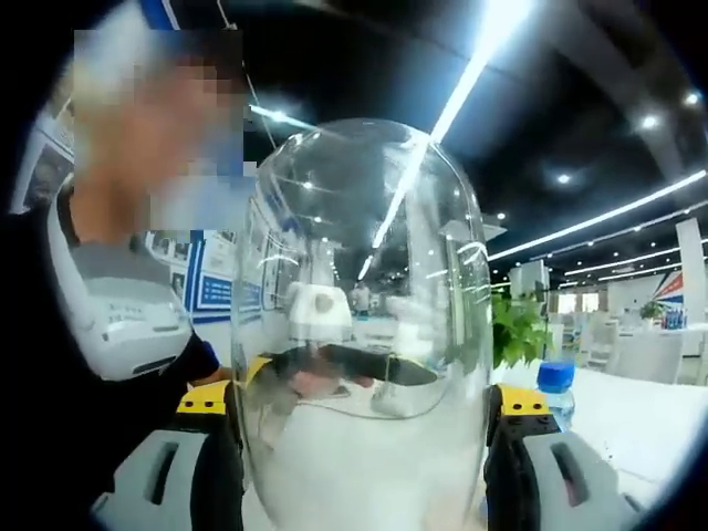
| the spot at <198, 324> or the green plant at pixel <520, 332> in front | the green plant at pixel <520, 332> |
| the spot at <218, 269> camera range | 192 cm |
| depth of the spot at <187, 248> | 140 cm |
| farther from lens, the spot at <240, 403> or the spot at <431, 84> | the spot at <431, 84> |
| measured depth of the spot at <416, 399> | 7 cm |
